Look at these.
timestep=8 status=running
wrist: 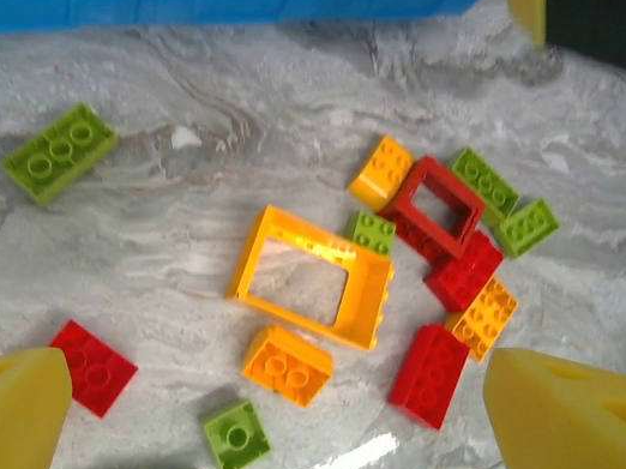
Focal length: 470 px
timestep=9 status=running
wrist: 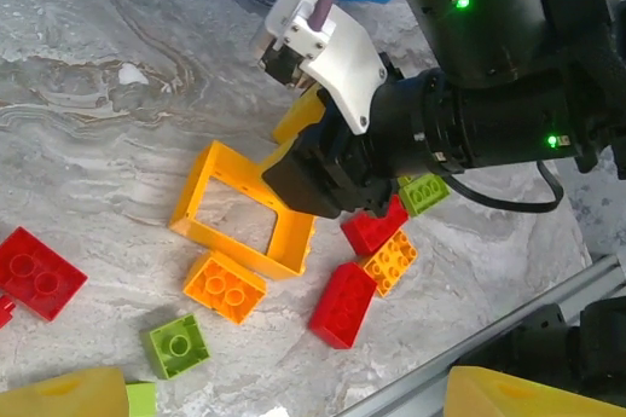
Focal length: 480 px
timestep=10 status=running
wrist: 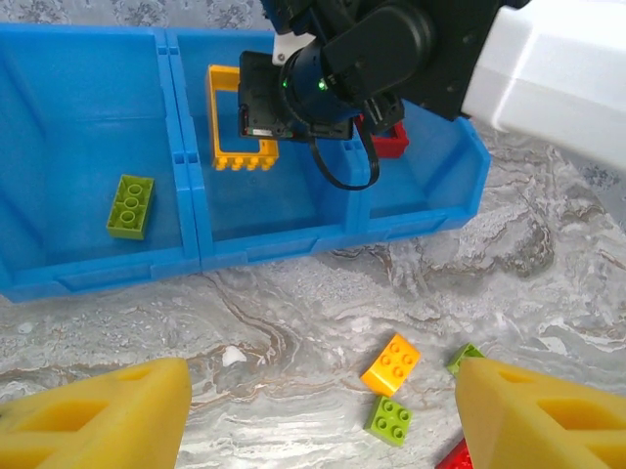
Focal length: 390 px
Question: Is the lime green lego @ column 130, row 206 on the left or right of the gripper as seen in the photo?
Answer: left

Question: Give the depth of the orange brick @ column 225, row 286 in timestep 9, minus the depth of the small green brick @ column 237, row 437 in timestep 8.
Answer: 1.7 inches

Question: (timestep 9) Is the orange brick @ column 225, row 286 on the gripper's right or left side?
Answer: left

